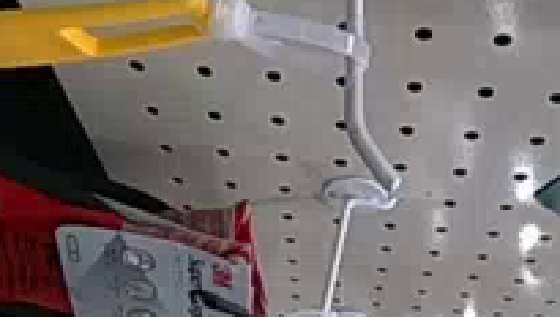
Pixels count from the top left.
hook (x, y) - (356, 9)
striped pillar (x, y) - striped pillar not visible
